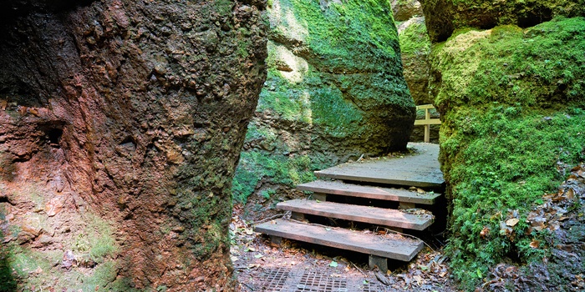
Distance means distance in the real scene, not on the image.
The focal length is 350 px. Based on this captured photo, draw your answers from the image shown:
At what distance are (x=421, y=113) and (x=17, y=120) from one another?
12517mm

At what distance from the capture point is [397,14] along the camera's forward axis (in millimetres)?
14484

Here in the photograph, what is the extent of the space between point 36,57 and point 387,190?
390 cm

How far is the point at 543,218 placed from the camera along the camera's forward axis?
106 inches

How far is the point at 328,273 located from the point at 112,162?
241 centimetres

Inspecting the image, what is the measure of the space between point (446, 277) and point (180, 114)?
110 inches

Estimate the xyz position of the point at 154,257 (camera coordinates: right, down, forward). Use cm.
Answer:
(-75, 60, 191)

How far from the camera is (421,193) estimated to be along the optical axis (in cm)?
439

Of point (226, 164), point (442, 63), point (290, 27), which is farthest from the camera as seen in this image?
point (290, 27)

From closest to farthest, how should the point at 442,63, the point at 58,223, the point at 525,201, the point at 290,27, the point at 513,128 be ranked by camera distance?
the point at 58,223 → the point at 525,201 → the point at 513,128 → the point at 442,63 → the point at 290,27

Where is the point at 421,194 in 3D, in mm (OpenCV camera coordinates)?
(1567, 593, 4301)

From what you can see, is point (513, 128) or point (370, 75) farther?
point (370, 75)

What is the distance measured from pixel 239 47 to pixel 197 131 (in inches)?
21.2

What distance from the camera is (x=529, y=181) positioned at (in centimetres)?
304

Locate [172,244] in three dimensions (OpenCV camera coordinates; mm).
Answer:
(-652, 539, 1928)

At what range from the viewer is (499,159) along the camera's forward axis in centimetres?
335

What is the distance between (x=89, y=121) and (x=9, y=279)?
804 millimetres

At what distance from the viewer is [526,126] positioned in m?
3.40

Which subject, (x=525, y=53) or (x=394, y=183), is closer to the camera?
(x=525, y=53)

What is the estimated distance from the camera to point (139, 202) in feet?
6.15

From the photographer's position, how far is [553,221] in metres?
2.64

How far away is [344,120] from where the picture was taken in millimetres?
5988

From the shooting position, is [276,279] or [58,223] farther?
[276,279]
